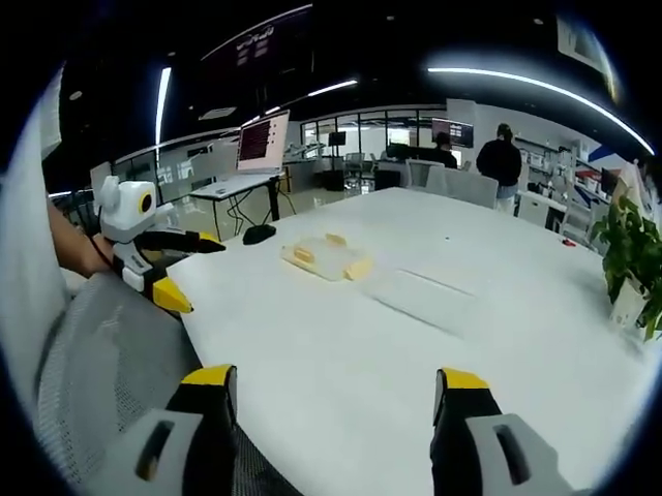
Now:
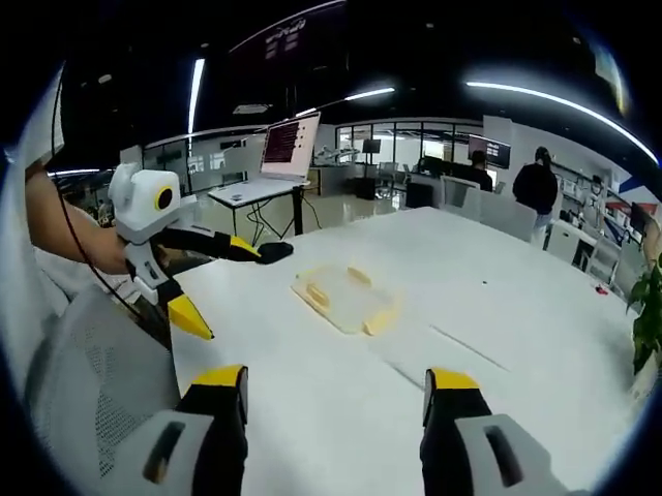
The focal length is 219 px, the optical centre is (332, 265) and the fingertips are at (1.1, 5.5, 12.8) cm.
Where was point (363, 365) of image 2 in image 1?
[350, 300]
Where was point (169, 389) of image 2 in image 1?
[184, 351]
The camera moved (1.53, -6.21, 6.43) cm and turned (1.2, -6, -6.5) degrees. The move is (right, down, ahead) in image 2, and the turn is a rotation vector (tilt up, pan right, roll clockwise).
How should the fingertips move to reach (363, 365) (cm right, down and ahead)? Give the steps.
Match in image 1: (350, 300)
Lens distortion: too large to triangulate
Depth by eye: about 25.8 cm
Right of the camera: about 4.0 cm
Down from the camera: about 12.9 cm
From the fingertips = (right, down, depth) - fingertips = (4.0, 12.9, 25.8) - (1.1, 5.5, 12.8) = (2.9, 7.4, 13.0) cm
Between the fingers? no
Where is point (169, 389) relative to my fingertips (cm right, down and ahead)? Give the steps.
Match in image 1: (184, 351)
Lens distortion: too large to triangulate
Depth by eye: about 19.3 cm
Right of the camera: about -21.7 cm
Down from the camera: about 16.5 cm
From the fingertips = (right, down, depth) - fingertips = (-21.7, 16.5, 19.3) - (1.1, 5.5, 12.8) = (-22.8, 11.0, 6.5) cm
Between the fingers? no
